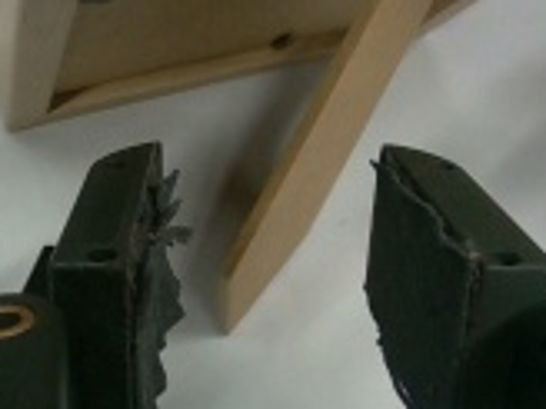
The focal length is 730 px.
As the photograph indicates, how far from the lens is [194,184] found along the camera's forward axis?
170 mm

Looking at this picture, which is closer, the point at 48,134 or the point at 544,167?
the point at 48,134

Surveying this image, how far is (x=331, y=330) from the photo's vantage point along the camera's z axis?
158 mm

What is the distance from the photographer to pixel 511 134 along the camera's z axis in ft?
0.66

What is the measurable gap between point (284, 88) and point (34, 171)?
0.07 metres

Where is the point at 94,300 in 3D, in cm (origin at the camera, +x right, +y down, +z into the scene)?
(-1.7, 0.9, 7.0)

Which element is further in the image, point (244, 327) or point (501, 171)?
point (501, 171)

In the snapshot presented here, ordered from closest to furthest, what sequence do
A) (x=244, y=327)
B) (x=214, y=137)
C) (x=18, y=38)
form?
1. (x=18, y=38)
2. (x=244, y=327)
3. (x=214, y=137)

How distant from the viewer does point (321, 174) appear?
0.15m

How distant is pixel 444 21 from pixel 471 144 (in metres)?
0.04

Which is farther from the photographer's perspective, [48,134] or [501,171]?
[501,171]

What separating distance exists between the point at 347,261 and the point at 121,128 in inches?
2.46

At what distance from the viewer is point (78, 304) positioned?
0.07 m

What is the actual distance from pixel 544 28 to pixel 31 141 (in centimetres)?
15.7

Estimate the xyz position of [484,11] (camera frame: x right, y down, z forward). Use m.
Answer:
(0.064, -0.059, 0.225)

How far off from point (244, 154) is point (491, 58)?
85mm

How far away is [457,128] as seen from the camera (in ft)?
0.65

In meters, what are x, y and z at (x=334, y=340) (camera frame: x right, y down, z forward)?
(0.013, 0.029, 0.157)

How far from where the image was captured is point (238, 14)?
0.481ft

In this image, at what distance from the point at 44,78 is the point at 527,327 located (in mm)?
101

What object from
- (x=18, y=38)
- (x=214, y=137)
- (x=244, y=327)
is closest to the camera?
(x=18, y=38)

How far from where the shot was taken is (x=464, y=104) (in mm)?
203

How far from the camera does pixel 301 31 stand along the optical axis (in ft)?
0.57
